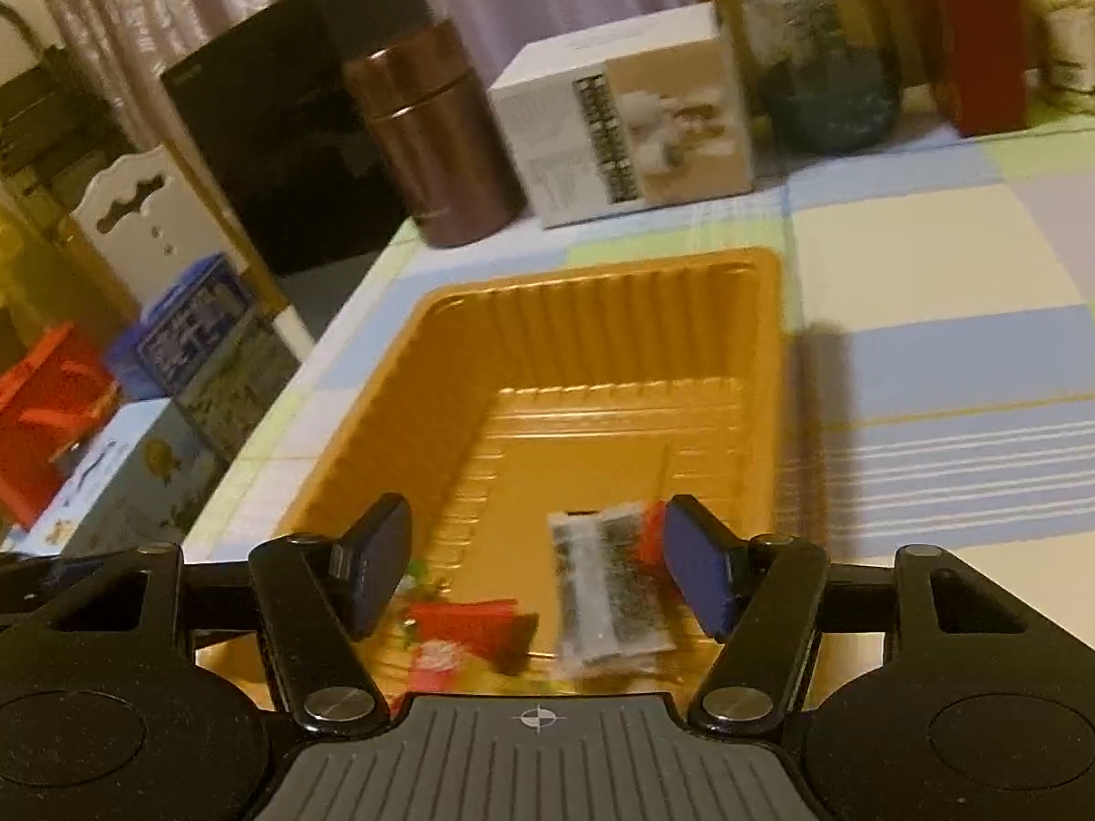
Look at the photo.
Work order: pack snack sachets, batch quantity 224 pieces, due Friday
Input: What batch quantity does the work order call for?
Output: 224 pieces
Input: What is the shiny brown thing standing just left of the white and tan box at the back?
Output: It's a metallic brown container with a lid, like a thermos.
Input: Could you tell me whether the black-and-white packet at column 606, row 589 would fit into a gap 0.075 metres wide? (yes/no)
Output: Yes
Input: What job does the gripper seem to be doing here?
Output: Picking up or placing small packets
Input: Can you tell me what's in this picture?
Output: A two-fingered gripper reaches over an orange plastic tray holding a few small packets, on a checked cloth with boxes and containers around it.
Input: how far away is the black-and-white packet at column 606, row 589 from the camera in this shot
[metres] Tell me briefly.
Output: The black-and-white packet at column 606, row 589 sits about 0.250 metres away.
